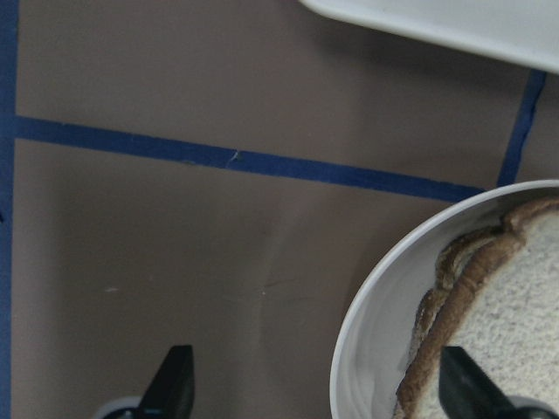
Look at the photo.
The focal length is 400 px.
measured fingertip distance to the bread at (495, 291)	9.9 centimeters.
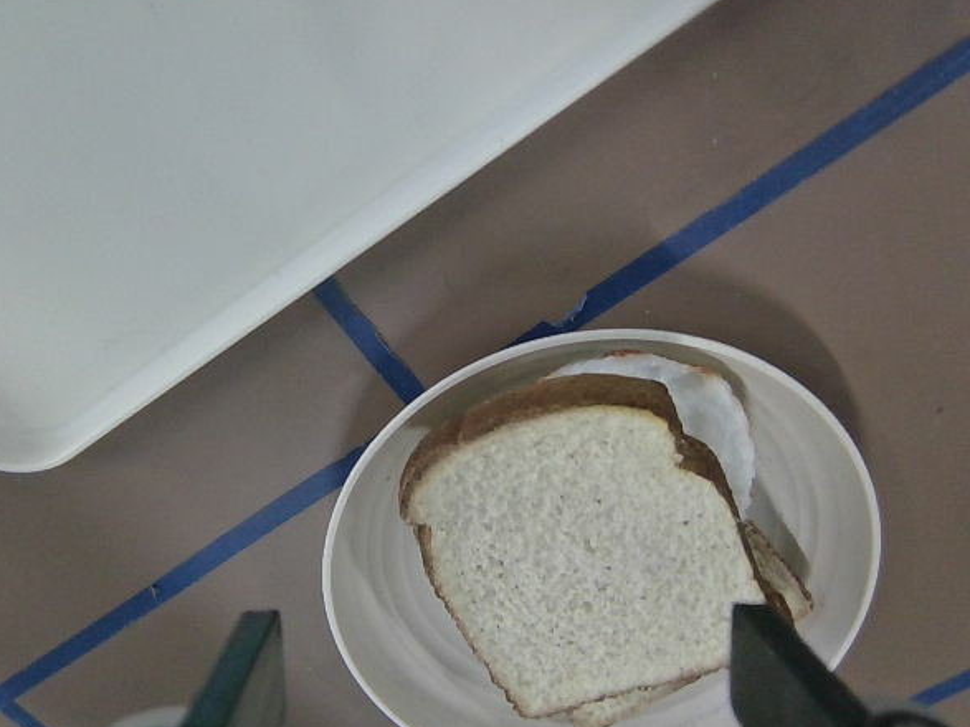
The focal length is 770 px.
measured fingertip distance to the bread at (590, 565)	9.8 centimeters.
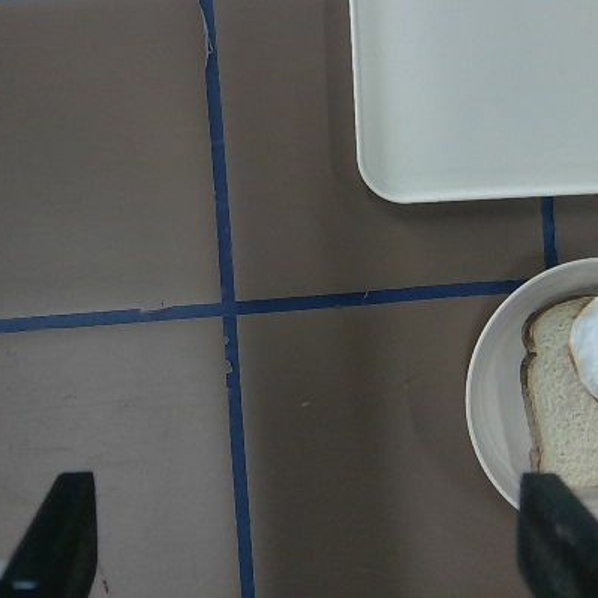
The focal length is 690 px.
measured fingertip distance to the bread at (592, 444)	41.9 centimeters.
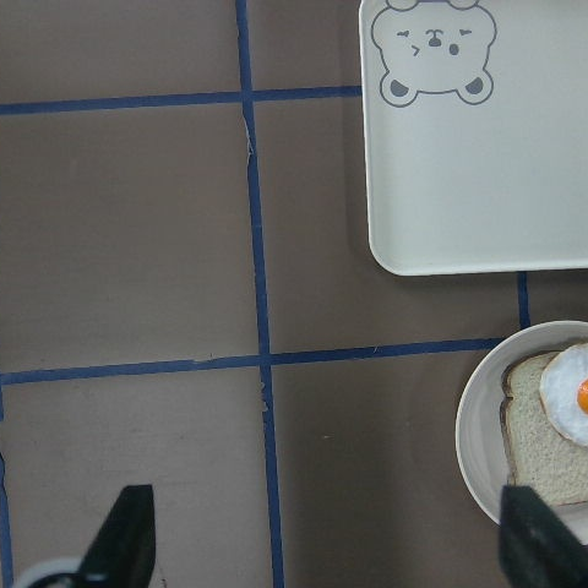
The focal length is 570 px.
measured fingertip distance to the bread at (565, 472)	43.2 centimeters.
